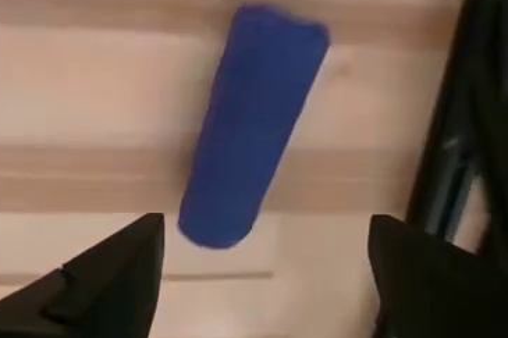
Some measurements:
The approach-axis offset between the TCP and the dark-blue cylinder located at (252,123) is 0.082 m.
